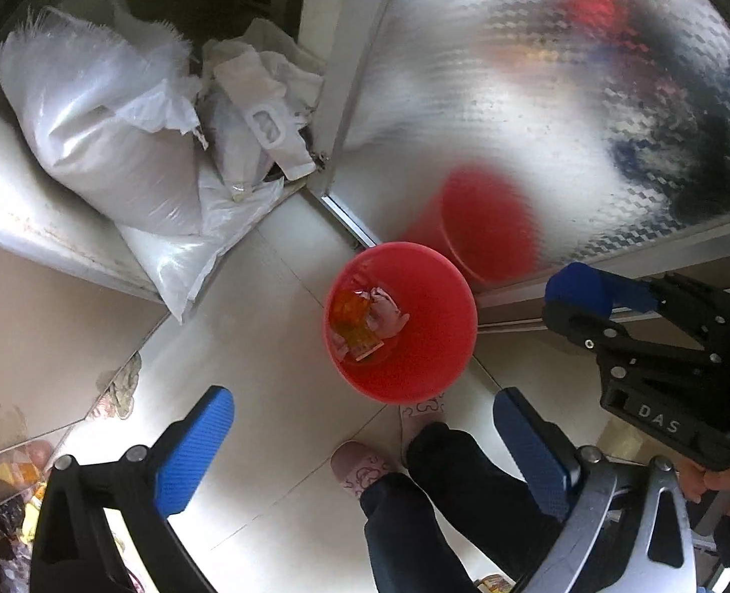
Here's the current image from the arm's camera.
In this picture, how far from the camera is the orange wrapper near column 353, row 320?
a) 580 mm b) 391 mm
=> a
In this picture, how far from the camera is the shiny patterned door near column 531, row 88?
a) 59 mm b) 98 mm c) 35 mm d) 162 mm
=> d
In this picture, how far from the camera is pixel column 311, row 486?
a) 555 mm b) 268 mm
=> a
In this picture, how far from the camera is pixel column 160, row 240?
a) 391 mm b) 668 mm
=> a
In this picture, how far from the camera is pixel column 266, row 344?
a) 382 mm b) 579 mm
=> b
